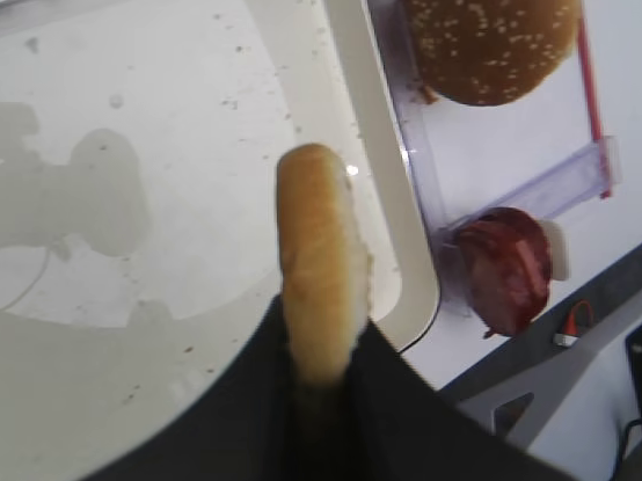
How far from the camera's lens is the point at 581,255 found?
1.396ft

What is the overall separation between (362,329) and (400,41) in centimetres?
22.2

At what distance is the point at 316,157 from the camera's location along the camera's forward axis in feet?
0.377

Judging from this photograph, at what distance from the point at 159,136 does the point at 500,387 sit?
321 mm

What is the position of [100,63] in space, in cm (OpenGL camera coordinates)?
(-9.6, 7.7, -24.2)

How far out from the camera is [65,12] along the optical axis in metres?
0.232

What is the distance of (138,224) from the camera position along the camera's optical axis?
0.863ft

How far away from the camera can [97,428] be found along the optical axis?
10.72 inches

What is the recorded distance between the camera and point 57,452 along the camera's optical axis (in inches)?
10.45

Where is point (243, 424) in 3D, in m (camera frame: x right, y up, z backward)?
(-0.010, -0.023, -0.072)

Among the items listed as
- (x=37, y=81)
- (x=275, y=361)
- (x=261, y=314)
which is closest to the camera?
(x=275, y=361)

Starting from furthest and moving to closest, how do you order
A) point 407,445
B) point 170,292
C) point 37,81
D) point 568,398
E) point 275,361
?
1. point 568,398
2. point 170,292
3. point 37,81
4. point 275,361
5. point 407,445

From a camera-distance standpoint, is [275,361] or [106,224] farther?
[106,224]

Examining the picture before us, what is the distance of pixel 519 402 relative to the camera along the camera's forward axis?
46.5 centimetres

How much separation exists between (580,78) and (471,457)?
15.38 inches

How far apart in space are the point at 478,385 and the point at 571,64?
233mm

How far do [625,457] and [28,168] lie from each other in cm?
47.4

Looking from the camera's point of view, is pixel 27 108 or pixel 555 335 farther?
pixel 555 335

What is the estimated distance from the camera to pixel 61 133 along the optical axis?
24.0 cm

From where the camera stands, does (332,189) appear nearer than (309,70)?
Yes

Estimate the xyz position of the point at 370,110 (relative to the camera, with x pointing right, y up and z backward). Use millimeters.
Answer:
(26, 70, -301)

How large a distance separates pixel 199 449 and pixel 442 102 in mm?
304

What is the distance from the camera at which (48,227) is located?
9.64 inches
